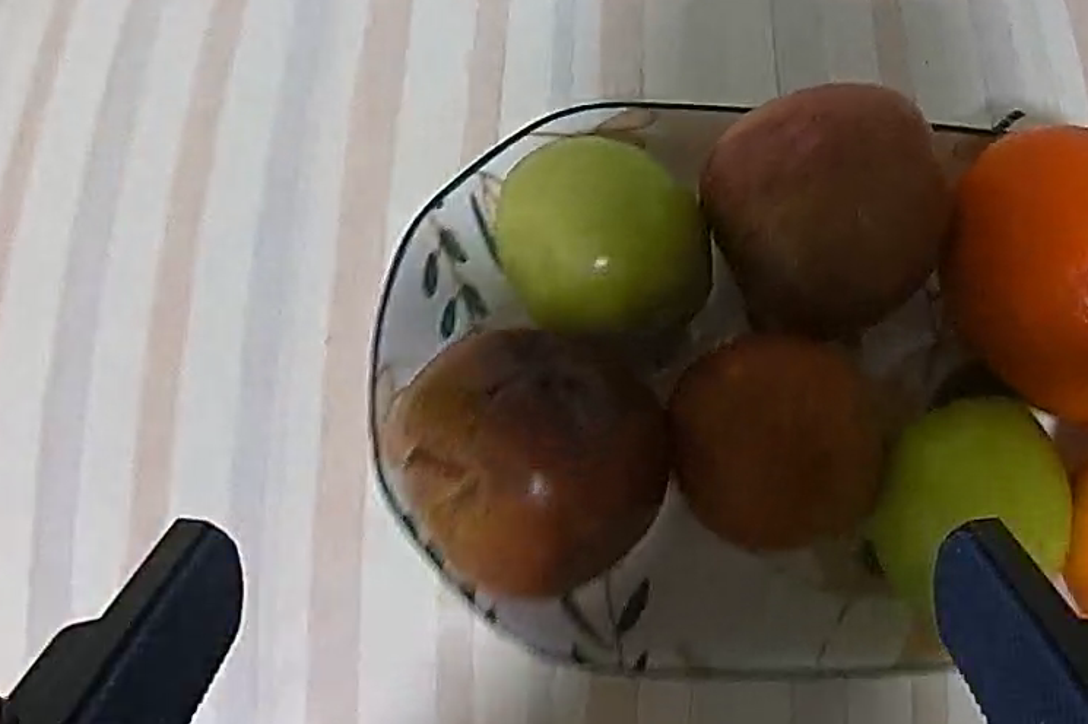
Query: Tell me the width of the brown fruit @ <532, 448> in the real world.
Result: Around 6.2 centimeters
